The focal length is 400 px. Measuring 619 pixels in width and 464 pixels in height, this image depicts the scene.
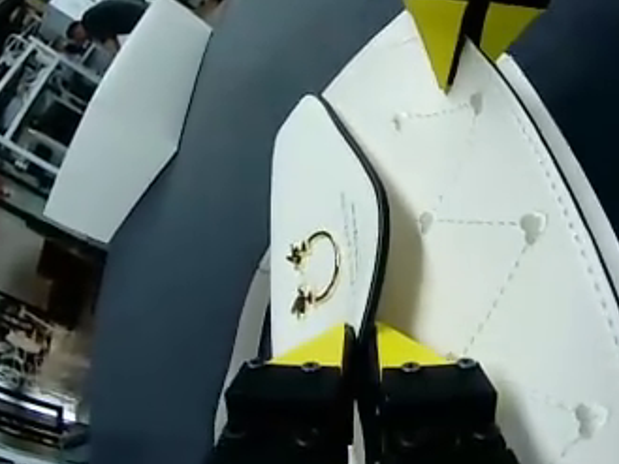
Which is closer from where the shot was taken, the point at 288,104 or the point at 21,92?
the point at 288,104

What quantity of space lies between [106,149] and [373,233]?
1.721ft

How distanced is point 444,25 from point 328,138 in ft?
0.25

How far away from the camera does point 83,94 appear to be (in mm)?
3544

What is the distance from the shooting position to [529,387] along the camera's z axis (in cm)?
8.2

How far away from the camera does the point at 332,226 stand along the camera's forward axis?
152 millimetres

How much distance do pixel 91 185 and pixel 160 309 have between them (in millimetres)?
312

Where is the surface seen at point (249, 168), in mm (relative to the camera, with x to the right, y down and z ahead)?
(-54, -56, 350)

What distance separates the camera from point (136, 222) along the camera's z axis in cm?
59.1

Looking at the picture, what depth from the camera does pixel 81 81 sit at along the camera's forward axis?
3541 millimetres

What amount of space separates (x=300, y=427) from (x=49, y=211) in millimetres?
736

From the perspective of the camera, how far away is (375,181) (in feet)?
0.46

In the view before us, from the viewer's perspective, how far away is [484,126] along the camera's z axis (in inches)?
4.58

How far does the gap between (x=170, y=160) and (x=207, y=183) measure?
0.18m

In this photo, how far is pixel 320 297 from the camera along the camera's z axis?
14.5 cm

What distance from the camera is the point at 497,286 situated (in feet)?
0.33

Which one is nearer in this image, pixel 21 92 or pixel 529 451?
pixel 529 451

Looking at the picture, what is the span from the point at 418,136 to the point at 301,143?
68 millimetres

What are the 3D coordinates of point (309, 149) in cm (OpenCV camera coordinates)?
(0.0, -3.9, 18.7)

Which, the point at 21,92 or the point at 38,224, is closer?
the point at 38,224

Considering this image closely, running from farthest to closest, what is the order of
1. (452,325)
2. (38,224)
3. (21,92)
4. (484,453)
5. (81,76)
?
(81,76), (21,92), (38,224), (452,325), (484,453)

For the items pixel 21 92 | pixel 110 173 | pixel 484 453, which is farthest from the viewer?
pixel 21 92

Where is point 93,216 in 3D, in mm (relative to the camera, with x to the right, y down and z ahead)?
(-392, -17, 644)
